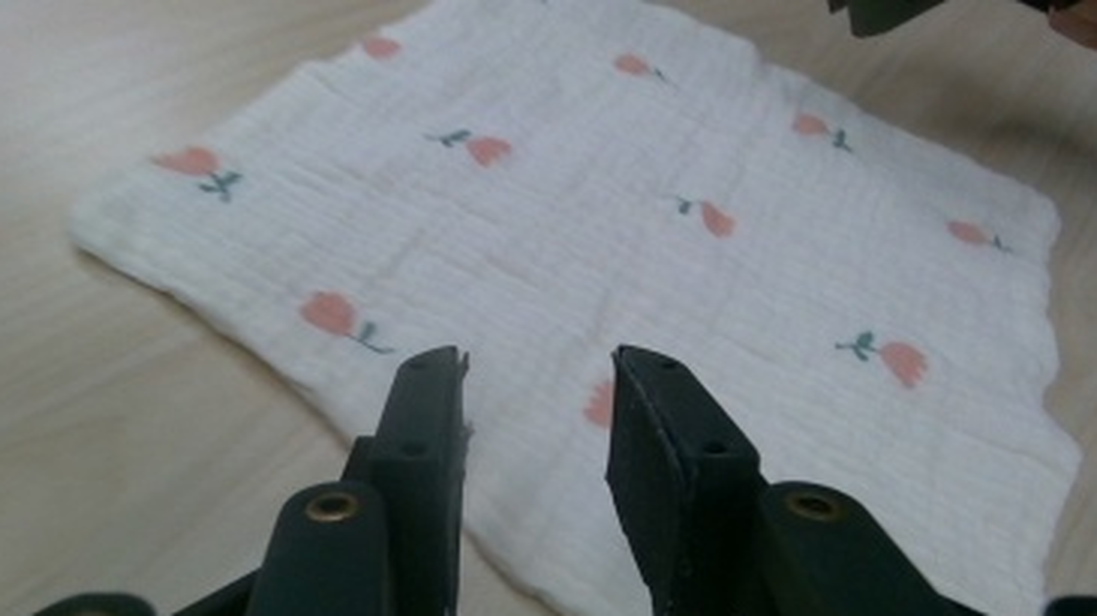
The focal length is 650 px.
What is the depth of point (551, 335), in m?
0.194
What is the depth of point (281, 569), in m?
0.061
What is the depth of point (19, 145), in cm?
20.2
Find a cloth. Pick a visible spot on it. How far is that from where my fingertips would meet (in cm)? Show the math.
Where the fingertips would meet: at (530, 404), depth ≈ 11.4 cm
Cloth: at (620, 238), depth ≈ 22.3 cm
Forward = object depth - fingertip depth = 22.3 - 11.4 = 10.9 cm
Right of the fingertips ≈ 4.0 cm
Down from the fingertips ≈ -4.9 cm
Distance = √(forward² + right² + down²) = √(10.9² + 4.0² + (-4.9)²) = 12.6 cm
